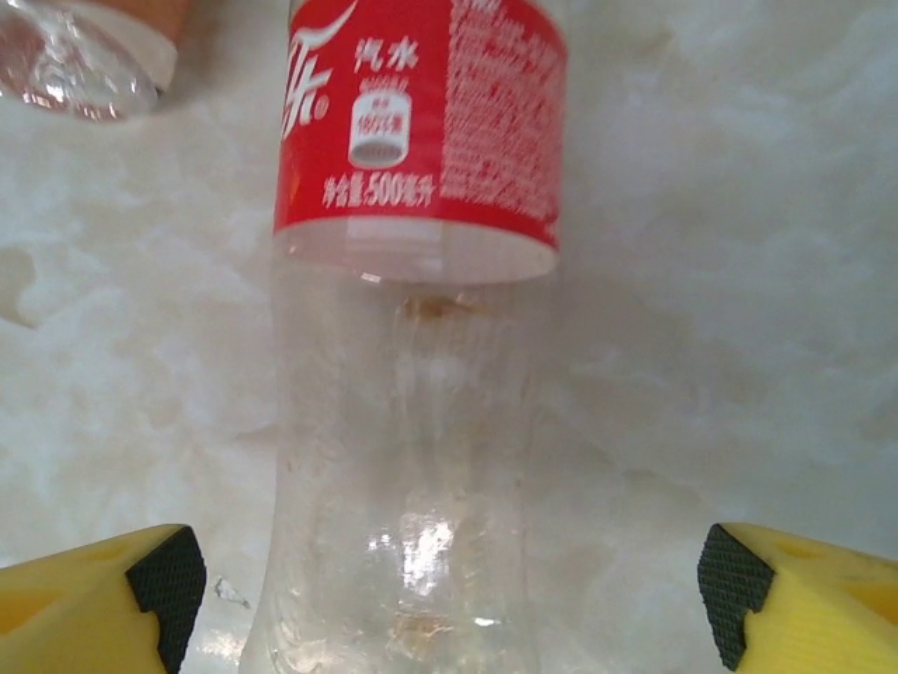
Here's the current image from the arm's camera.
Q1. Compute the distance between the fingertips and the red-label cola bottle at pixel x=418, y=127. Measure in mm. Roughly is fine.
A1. Around 72 millimeters.

